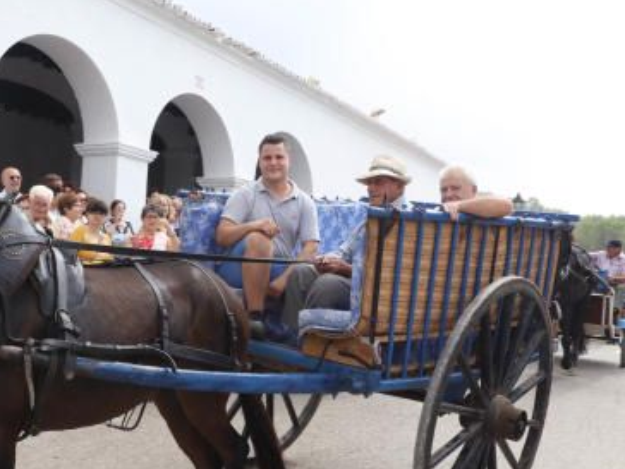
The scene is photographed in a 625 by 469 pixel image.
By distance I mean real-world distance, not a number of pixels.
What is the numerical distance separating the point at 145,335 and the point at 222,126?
11.3m

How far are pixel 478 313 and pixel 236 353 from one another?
1101 mm

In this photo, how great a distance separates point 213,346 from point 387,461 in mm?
2225

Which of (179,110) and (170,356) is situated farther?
(179,110)

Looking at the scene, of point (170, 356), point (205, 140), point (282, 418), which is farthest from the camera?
point (205, 140)

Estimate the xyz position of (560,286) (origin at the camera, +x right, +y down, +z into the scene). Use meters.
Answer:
(3.23, 0.69, 10.53)

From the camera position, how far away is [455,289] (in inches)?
147

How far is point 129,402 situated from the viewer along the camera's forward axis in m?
3.05

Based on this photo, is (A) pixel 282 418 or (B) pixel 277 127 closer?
(A) pixel 282 418

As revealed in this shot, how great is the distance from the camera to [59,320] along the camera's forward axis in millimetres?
2598

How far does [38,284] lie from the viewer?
261 cm

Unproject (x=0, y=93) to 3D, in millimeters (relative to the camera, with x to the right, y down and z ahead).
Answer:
(-5877, -2643, 13602)

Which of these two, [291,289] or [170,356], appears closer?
[170,356]

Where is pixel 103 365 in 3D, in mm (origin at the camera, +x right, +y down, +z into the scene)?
(-768, 477, 2684)

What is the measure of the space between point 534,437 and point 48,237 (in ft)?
8.96

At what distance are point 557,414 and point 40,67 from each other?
35.1 ft

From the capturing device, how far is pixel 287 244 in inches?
156

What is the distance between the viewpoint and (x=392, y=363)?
3532mm

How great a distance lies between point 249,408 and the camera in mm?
3433

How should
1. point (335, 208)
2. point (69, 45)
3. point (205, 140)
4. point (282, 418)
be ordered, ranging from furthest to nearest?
point (205, 140) > point (69, 45) > point (282, 418) > point (335, 208)

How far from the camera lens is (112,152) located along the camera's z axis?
36.9ft

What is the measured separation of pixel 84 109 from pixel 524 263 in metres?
8.76

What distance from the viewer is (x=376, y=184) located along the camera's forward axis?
172 inches
